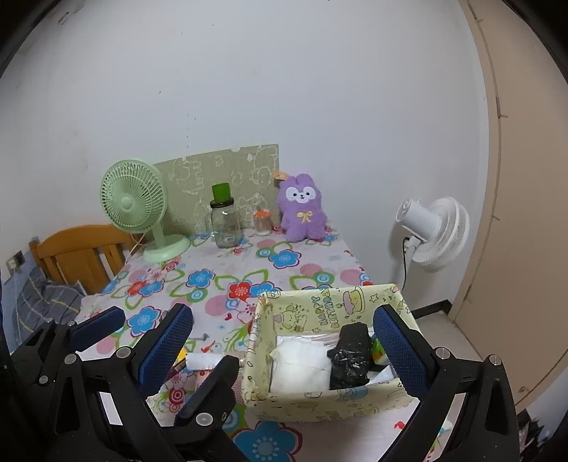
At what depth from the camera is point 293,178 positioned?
0.700 meters

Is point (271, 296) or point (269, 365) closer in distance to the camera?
point (269, 365)

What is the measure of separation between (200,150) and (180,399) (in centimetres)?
69.4

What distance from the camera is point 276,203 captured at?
75.8 centimetres

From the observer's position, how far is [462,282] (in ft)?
3.203

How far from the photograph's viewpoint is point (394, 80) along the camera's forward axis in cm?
56.7

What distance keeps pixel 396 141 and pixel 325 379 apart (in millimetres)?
809

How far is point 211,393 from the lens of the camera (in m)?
0.078

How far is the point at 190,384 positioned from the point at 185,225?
0.617 metres

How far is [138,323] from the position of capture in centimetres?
37.1

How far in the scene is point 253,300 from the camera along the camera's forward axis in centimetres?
43.4

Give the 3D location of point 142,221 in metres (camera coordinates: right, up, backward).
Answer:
(-0.387, 0.061, -0.514)

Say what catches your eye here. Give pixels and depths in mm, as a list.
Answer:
- green fan [137, 204]: 481 mm
- purple plush [302, 208]: 641 mm
- black bag [350, 355]: 234 mm
- box [320, 402]: 163 mm
- jar [224, 222]: 621 mm

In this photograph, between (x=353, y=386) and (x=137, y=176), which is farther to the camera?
(x=137, y=176)

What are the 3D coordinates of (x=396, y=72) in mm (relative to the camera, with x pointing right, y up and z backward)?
(431, 646, -550)

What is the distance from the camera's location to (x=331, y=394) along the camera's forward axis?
15.9cm

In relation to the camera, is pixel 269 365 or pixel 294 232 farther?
pixel 294 232

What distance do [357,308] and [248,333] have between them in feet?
0.618
